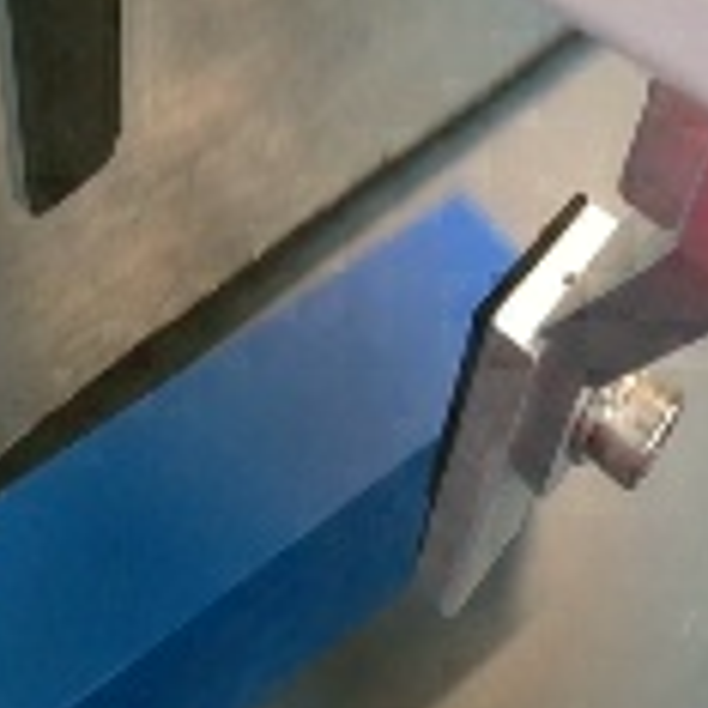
[request] Is the spot at pixel <214, 69> less than 0.32 meters out from the lens?
[reply] yes
[request] Is the spot at pixel <63, 160> less than 0.3 meters out from the lens?
[reply] yes
[request] Is the spot at pixel <692, 360> less than 0.1 meters out from the lens?
[reply] no
[request] Is the spot at pixel <698, 317> less than 0.08 meters out from the lens?
[reply] no
